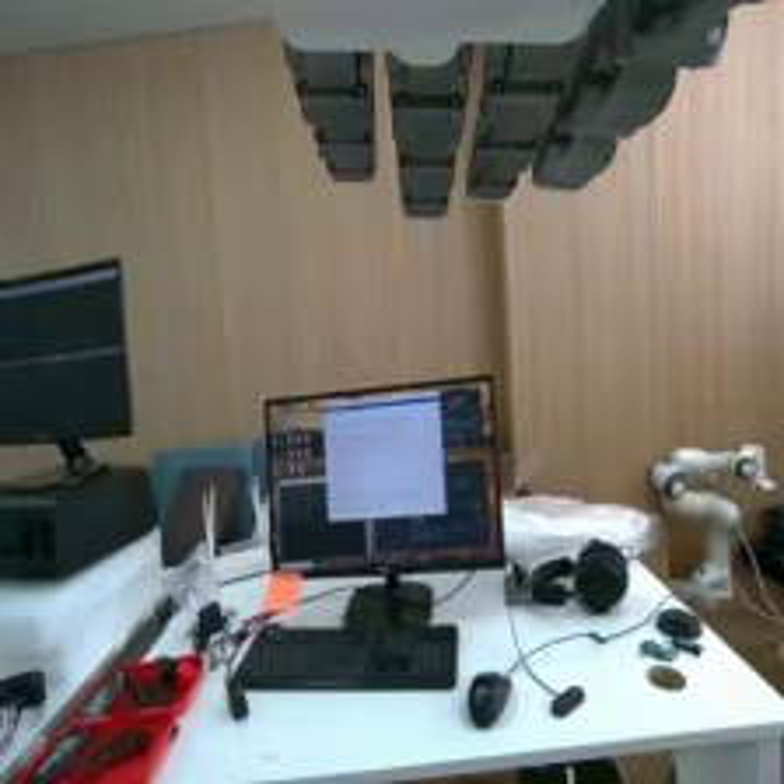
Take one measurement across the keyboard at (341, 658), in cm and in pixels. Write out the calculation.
Actual size ≈ 44.0 cm
Edge pixels: (243, 658), (456, 658)
Size in the image = 456 − 243 = 213 px
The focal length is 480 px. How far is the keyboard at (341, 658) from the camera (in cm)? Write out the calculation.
Distance from the camera = focal length × actual size / size in the image = 480 × 44.0 / 213 = 99.2 cm
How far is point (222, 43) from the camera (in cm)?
267.3
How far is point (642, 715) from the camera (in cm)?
76.2
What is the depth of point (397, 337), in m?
2.741
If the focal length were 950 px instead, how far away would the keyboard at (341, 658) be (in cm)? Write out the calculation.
Distance from the camera = focal length × actual size / size in the image = 950 × 44.0 / 213 = 196.2 cm
